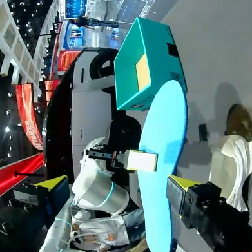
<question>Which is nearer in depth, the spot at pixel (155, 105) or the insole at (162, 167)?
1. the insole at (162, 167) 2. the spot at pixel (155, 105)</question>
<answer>1</answer>
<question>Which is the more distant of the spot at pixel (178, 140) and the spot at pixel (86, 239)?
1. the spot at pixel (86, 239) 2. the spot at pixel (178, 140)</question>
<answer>1</answer>
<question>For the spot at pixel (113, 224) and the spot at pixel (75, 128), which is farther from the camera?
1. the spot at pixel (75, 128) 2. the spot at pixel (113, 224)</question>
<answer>1</answer>
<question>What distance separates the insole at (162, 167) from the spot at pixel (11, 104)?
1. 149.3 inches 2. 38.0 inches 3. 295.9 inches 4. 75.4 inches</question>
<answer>3</answer>
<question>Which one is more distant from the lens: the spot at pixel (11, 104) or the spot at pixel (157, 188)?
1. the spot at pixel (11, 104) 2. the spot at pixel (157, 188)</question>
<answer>1</answer>
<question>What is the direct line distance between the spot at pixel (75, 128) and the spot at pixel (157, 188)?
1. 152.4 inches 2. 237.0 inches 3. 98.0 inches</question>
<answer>3</answer>
